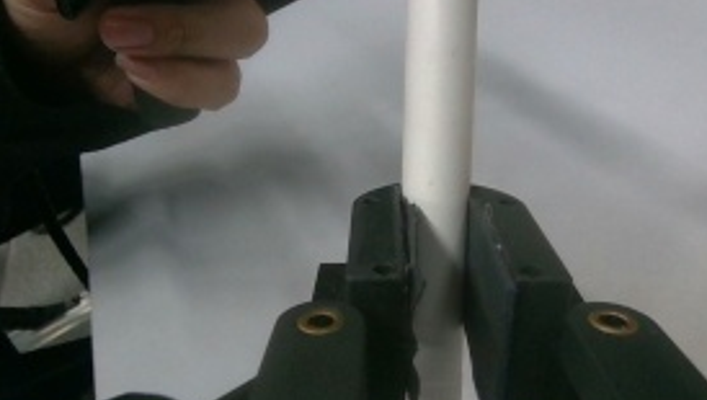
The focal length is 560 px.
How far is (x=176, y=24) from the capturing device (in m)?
0.185

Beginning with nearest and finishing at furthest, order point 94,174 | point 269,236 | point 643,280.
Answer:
point 643,280, point 269,236, point 94,174

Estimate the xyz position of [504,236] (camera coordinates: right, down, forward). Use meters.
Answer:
(0.021, 0.005, 0.079)

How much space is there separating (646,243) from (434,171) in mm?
161

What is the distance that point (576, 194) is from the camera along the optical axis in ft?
0.781

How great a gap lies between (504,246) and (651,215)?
17.2cm

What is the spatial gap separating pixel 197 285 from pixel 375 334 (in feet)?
0.747

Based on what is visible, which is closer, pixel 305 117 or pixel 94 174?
pixel 305 117

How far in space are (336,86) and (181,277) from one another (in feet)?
0.533

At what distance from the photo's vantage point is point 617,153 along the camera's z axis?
24.6 cm

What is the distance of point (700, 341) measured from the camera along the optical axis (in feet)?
0.579

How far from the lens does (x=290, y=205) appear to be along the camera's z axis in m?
0.304

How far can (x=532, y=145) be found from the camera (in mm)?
270

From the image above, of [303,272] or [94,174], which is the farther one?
[94,174]

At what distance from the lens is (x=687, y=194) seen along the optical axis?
0.714ft

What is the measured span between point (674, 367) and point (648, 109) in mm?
234

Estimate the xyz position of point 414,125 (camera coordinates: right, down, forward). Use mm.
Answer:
(9, -11, 86)

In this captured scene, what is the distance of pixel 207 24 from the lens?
0.631 feet

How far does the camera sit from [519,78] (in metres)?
0.311

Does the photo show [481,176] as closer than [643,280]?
No

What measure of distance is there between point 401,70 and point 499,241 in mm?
298

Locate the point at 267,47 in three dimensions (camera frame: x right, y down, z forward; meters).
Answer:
(-0.070, -0.124, 0.462)

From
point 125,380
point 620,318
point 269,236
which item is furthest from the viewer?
point 269,236
